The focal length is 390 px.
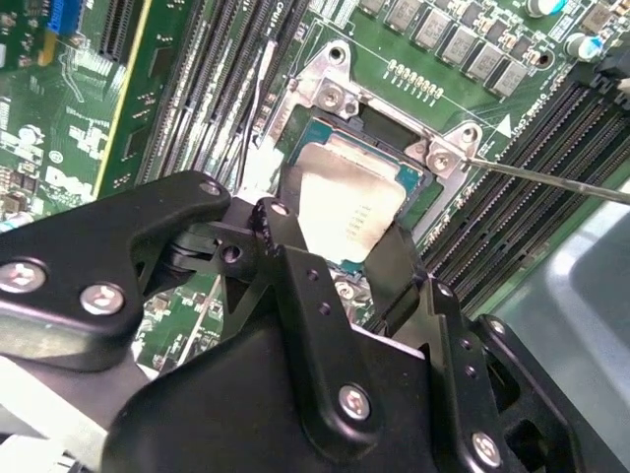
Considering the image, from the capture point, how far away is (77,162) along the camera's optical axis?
0.525 ft

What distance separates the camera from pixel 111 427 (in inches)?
2.14

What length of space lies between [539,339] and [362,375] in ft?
0.39

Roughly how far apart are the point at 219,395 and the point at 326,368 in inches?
0.71

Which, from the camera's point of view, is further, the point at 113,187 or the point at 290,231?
the point at 113,187

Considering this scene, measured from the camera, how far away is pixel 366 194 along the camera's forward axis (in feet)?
0.49

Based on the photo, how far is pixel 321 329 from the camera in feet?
0.24

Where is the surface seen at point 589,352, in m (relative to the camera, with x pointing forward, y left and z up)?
(0.135, -0.096, -0.041)

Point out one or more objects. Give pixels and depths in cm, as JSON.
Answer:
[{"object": "cpu", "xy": [349, 202], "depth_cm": 15.1}, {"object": "dark square socket", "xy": [359, 123], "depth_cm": 14.3}]

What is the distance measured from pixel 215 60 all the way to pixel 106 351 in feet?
0.36

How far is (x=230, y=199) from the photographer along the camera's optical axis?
11.4cm

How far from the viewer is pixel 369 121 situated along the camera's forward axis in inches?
5.62

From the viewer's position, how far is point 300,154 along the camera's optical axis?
5.70 inches

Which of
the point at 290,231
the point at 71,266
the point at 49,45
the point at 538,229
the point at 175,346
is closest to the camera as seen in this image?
the point at 71,266

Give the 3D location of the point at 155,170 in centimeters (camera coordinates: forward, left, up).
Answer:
(15.6, 6.4, 2.5)

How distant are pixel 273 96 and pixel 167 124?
0.137 feet

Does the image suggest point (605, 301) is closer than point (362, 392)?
No

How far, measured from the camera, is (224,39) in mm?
133
